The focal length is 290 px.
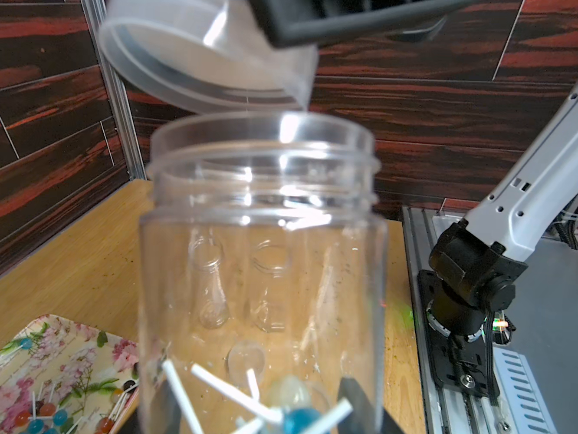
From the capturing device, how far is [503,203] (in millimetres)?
357

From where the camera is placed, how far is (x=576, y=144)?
1.040 ft

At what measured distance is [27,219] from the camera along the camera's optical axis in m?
0.511

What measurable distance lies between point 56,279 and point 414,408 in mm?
577

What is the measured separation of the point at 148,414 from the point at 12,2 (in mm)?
698

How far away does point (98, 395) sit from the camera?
323 mm

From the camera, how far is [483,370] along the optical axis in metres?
0.396

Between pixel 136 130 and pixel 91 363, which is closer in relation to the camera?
pixel 91 363

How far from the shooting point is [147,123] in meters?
0.728

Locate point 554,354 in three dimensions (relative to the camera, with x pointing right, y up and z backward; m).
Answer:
(0.357, -0.177, -0.440)

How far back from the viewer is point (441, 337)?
0.435 meters

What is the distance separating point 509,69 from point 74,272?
2.734 ft

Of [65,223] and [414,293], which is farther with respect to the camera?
[65,223]

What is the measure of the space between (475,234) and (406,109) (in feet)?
1.069

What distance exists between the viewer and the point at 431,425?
0.353 metres

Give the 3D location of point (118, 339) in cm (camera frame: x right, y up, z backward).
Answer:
(-23.8, -16.0, -37.5)

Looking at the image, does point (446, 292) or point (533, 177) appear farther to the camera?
point (446, 292)
